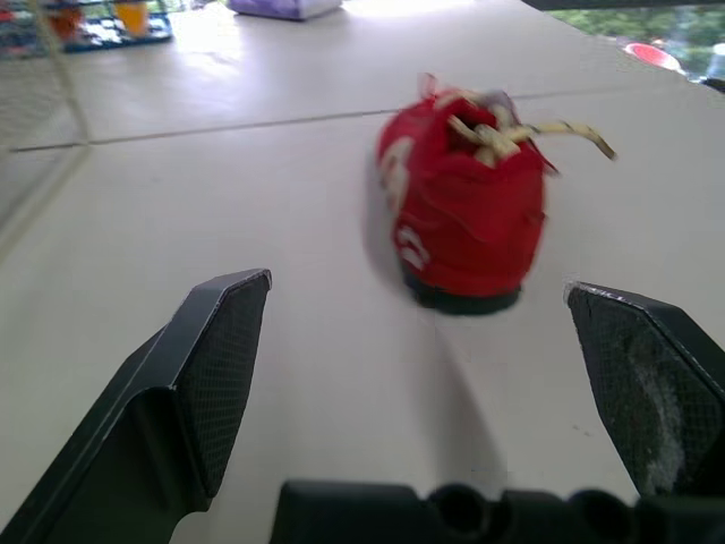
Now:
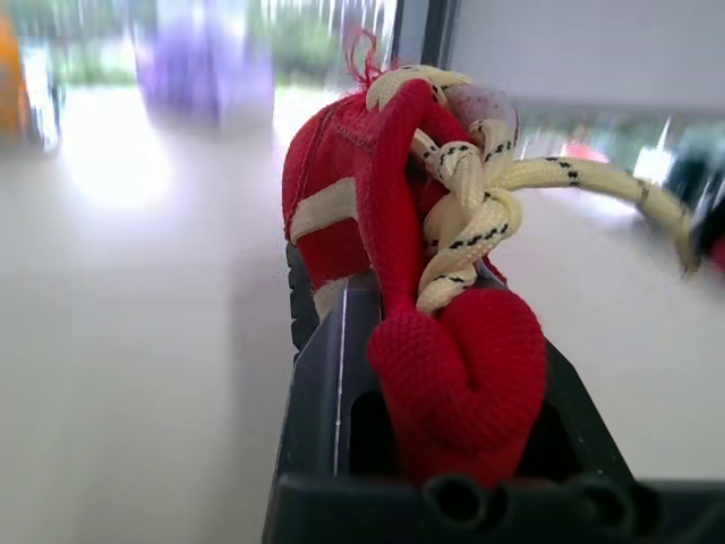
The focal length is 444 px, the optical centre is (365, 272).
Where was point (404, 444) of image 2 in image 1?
on the gripper
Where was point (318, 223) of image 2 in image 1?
moved
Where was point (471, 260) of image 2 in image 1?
moved
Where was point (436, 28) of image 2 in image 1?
out of view
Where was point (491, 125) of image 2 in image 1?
on the gripper
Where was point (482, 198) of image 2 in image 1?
moved
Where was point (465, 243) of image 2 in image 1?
moved
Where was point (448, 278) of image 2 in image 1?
moved
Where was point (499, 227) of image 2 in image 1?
moved
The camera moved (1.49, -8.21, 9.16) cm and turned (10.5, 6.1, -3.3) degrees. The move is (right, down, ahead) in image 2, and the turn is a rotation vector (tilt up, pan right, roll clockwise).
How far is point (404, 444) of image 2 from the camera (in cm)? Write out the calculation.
Same point in image 1: it moves with the camera, so can't triangulate
Estimated depth ≈ 5.8 cm
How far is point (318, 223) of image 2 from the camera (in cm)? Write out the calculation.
Same point in image 1: it moved, so can't triangulate
Estimated depth ≈ 11.5 cm
